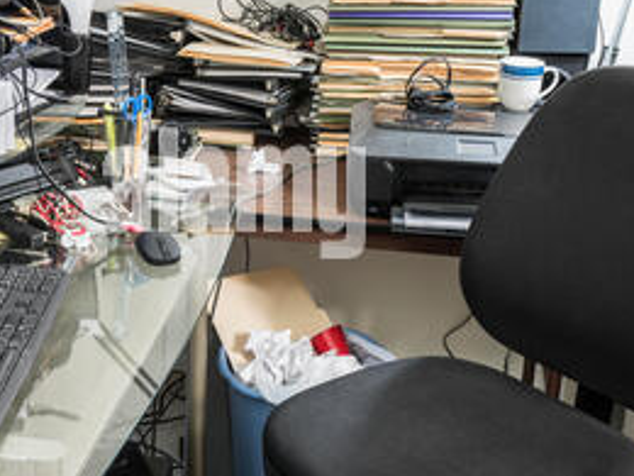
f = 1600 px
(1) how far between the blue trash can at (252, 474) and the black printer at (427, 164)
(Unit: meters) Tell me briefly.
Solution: Roughly 0.57 m in a straight line.
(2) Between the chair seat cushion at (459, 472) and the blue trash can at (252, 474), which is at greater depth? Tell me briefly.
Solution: It would be the blue trash can.
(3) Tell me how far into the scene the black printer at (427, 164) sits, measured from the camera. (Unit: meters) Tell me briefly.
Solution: The black printer at (427, 164) sits about 2.25 m away.
